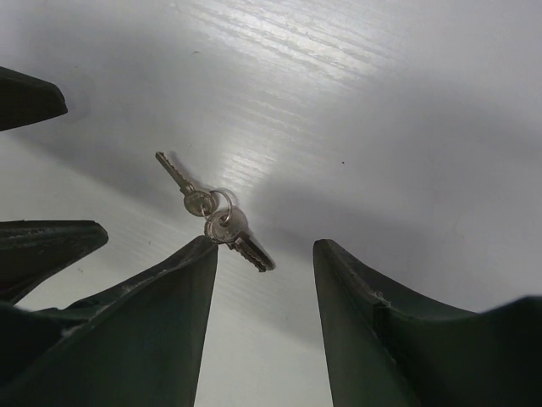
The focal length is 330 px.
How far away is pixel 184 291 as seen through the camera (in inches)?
3.59

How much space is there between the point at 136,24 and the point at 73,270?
165 millimetres

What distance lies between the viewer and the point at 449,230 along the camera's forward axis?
15.9 cm

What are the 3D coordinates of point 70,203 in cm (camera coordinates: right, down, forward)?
(-12.6, 0.2, 21.0)

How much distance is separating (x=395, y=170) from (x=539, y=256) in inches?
3.04

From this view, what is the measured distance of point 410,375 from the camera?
6.0cm

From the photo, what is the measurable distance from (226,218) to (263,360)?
0.098 metres

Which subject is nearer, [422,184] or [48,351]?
[48,351]

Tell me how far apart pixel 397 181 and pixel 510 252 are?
0.063 m

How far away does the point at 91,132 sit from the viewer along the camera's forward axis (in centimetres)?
19.1

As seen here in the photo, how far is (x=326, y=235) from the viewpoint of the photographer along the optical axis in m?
0.175

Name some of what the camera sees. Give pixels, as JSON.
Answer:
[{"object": "key ring", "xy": [216, 212]}]

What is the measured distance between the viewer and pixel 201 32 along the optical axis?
16.0cm

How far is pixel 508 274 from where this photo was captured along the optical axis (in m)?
0.158

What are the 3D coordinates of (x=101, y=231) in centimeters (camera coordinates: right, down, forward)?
(-6.6, 1.2, 13.1)

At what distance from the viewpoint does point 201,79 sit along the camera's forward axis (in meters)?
0.167

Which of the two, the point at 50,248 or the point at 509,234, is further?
the point at 509,234

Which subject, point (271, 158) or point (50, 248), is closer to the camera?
point (50, 248)
